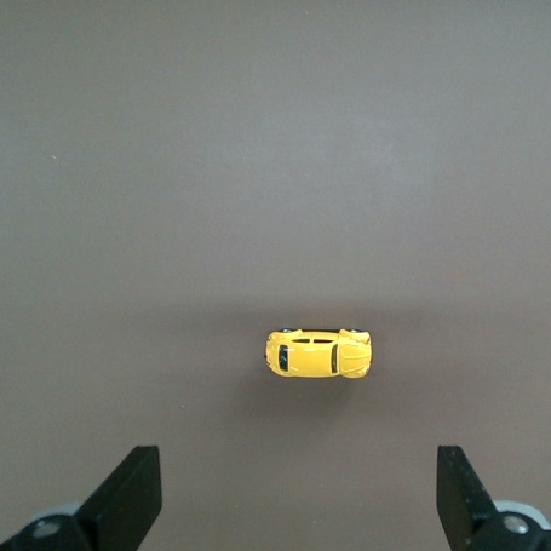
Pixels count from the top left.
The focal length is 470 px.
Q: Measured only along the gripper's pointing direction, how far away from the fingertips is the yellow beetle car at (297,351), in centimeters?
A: Roughly 28.5cm.
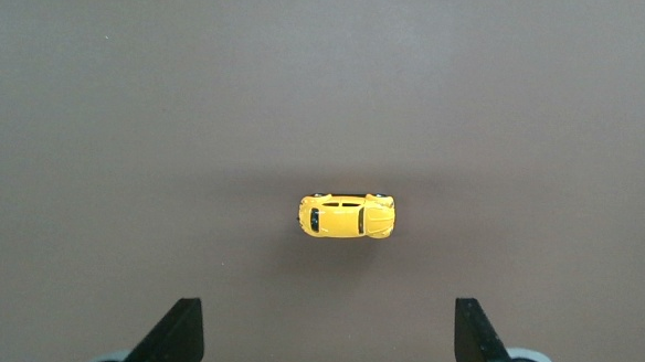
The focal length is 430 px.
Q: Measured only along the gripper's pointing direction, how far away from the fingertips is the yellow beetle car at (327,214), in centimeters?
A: Roughly 28.6cm.
